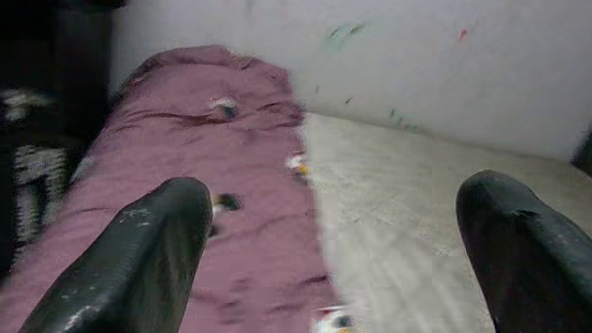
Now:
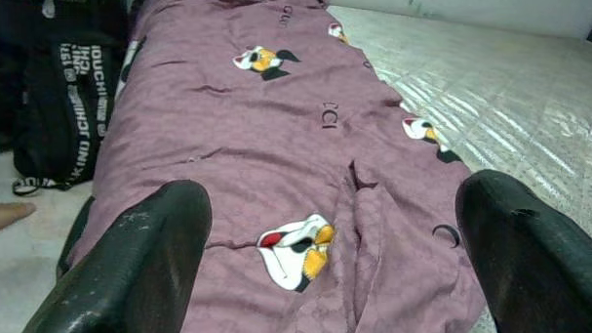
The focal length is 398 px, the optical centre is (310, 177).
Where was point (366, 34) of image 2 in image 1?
[333, 157]
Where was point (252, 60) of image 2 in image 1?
hidden
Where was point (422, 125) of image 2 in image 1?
[335, 323]
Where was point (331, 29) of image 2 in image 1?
[290, 159]
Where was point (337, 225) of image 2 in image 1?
out of view
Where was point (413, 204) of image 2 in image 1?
out of view
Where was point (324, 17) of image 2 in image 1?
[287, 141]
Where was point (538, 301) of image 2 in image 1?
on the gripper
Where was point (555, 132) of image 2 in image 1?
hidden
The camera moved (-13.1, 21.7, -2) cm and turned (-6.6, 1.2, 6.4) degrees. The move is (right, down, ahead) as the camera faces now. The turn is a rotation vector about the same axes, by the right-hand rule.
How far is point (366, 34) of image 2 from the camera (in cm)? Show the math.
Same point in image 1: (333, 157)
Lens distortion: small
Without the rotation = (333, 157) rotated by (6.6, -1.2, -6.4) degrees = (320, 109)
Shift in y = 109 - 34 = 75 px
Pixels from centre = 109 - 177 = -68 px
Depth = (focal length × move down - pixels from centre × move ahead) / shift = (398 × 21.7 - (-68) × (-2)) / 75 = (8636.6 - 136) / 75 = 8500.6 / 75 = 113.3 cm
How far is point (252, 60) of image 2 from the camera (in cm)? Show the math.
Same point in image 1: hidden, so can't triangulate
Depth ≈ 73.2 cm
